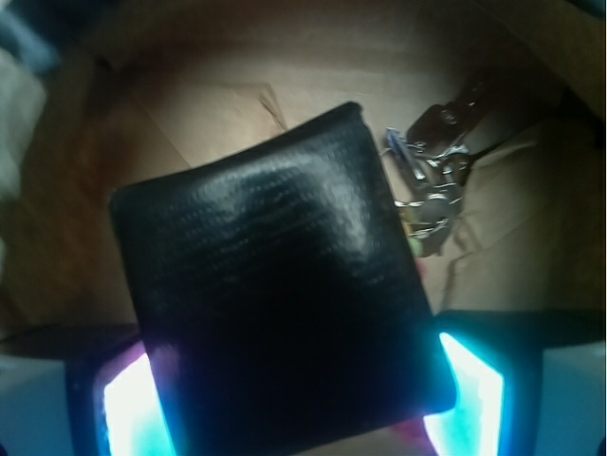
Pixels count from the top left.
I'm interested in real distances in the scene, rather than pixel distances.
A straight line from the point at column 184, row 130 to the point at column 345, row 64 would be 8.9 cm long.
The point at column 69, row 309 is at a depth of 17.8 cm.
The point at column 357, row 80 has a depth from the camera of 15.4 cm.
